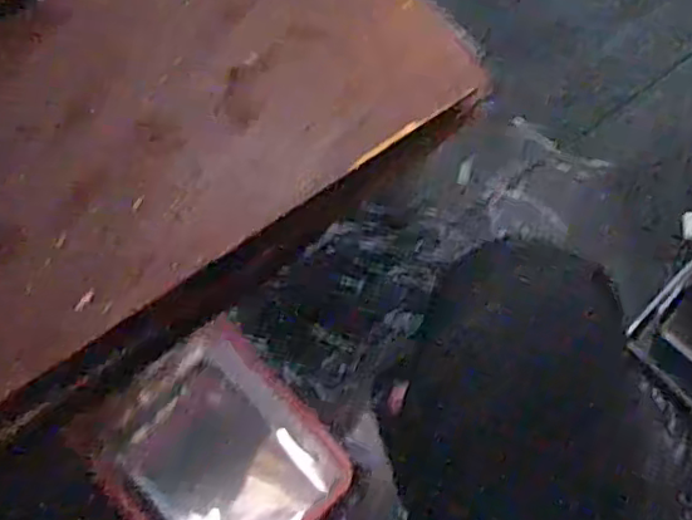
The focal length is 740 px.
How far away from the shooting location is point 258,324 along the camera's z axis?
81.6 cm

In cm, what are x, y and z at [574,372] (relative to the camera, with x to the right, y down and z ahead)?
(25.9, 12.8, 81.7)

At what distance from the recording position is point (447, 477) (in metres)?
0.825

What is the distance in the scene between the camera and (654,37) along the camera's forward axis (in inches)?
33.87

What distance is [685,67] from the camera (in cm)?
83.3

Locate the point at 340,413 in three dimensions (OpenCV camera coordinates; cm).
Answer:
(-0.5, 17.1, 82.6)

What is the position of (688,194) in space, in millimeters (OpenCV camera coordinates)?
(390, -75, 804)

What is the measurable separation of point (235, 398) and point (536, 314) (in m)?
0.351

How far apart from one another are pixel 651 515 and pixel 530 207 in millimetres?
363

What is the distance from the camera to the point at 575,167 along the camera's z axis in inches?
33.45

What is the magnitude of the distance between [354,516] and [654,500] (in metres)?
0.322

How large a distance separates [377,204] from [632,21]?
15.38 inches

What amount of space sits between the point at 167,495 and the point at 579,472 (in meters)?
0.437

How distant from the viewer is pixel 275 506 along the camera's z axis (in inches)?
31.26

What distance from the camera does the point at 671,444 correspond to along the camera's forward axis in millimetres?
760

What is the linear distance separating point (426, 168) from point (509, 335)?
8.62 inches

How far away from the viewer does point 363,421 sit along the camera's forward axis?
2.714 feet

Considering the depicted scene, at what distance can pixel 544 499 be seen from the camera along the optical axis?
803 millimetres
